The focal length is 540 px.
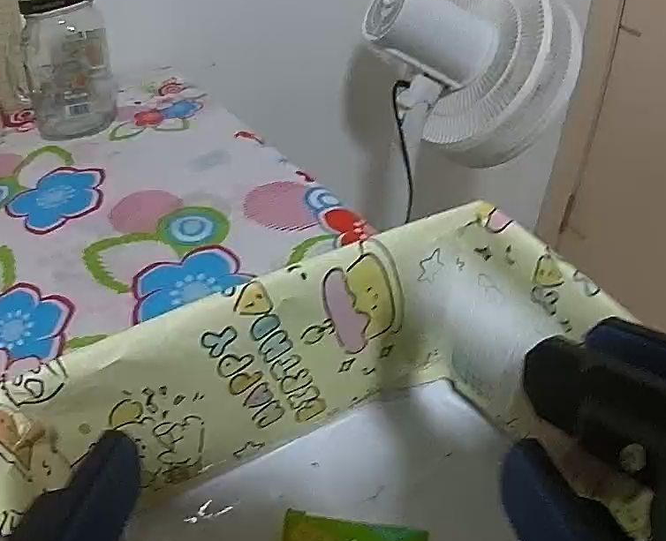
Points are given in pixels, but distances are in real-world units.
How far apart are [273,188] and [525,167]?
96.4 centimetres

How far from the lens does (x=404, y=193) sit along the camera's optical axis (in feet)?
3.40

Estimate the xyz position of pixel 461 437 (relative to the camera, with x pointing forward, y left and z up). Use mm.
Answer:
(233, -58, -75)

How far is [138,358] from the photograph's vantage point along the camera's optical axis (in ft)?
0.49

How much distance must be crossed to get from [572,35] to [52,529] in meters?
0.71

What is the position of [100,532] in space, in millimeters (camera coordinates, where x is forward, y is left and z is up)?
(85, 43, -48)

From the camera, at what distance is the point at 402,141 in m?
0.71

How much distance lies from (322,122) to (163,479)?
70.4 centimetres

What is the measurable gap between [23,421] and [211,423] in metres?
0.07

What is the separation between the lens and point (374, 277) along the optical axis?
19.2cm

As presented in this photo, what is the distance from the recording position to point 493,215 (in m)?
0.21

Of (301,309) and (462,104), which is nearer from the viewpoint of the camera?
(301,309)

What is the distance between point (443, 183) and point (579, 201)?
1.257ft

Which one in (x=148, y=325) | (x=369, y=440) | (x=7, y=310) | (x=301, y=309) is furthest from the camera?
(x=7, y=310)

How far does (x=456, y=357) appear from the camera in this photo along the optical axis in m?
0.24

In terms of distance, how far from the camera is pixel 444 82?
0.68m

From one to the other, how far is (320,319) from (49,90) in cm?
38.9

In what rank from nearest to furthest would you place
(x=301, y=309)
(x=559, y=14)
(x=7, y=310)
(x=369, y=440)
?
(x=301, y=309) < (x=369, y=440) < (x=7, y=310) < (x=559, y=14)

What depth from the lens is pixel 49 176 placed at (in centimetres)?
40.9

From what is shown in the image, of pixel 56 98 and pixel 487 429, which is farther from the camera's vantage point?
pixel 56 98

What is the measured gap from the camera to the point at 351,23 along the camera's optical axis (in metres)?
0.74

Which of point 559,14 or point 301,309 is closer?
point 301,309

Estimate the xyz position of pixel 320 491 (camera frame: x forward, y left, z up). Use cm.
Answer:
(21.1, 0.5, -9.1)
